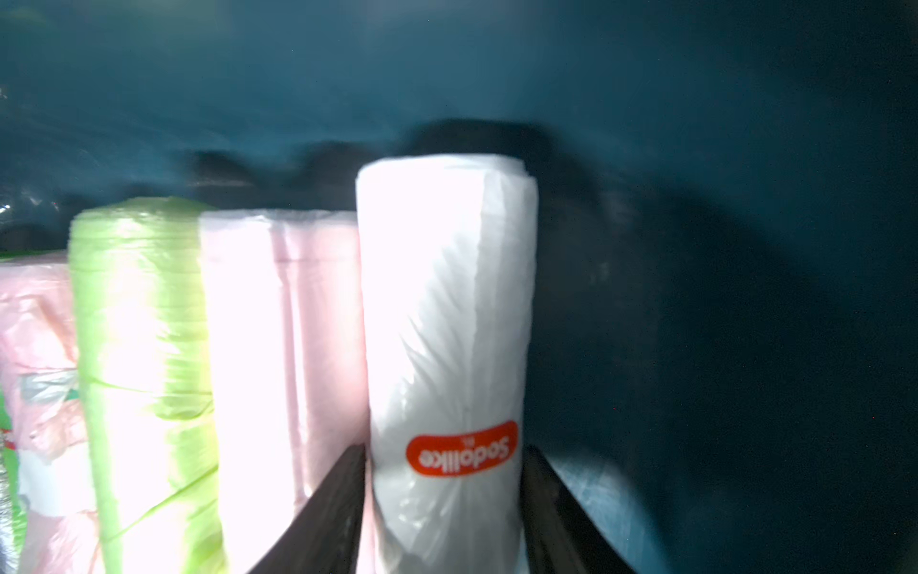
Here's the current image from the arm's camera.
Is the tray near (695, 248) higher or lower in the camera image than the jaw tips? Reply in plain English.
The tray near (695, 248) is higher in the camera image.

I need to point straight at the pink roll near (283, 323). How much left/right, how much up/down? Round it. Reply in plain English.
The in-plane displacement between the gripper axis and the pink roll near (283, 323) amounts to 2 inches to the left and 2 inches up.

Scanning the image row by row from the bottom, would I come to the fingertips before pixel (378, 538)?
No.

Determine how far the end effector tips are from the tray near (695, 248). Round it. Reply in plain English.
The gap from the gripper tips to the tray near (695, 248) is around 3 inches.

